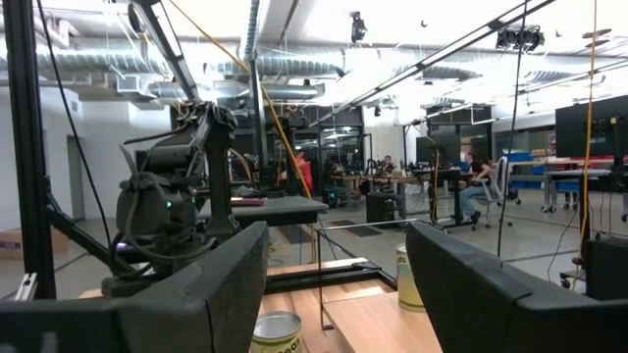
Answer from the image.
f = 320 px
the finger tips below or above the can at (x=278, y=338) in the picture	above
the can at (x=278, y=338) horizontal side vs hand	left
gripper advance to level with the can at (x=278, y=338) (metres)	0.18
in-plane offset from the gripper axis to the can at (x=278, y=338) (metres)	0.05 to the left / 0.25 down
